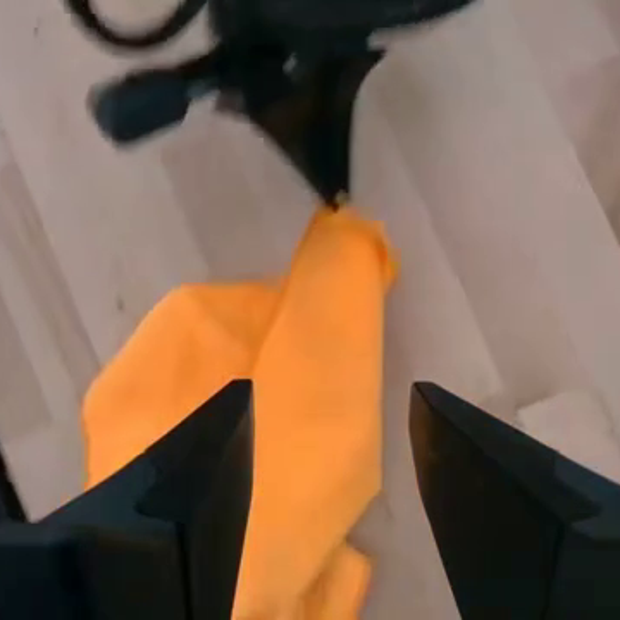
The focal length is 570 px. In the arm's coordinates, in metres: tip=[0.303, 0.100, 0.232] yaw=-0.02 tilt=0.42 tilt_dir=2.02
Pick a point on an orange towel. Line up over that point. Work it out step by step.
Orange towel: at (288, 333)
Going straight down, the gripper lands at: (390, 345)
Offset right in the image ≈ -0.058 m
Offset up in the image ≈ 0.008 m
Image right, in the arm's axes = (cos(yaw), sin(yaw)) = (cos(-0.02), sin(-0.02)) = (1.000, -0.020)
Image up, in the arm's axes = (-sin(yaw), cos(yaw)) = (0.020, 1.000)
Move = offset right · image right + offset up · image up = -0.058 · (1.000, -0.020) + 0.008 · (0.020, 1.000) = (-0.058, 0.009) m
New position = tip + move = (0.303, 0.100) + (-0.058, 0.009) = (0.245, 0.109) m
Length of the move = √((-0.058)² + 0.009²) = 0.059 m
Lined up before moving (within 0.02 m)? 0.059 ≥ 0.02, so no
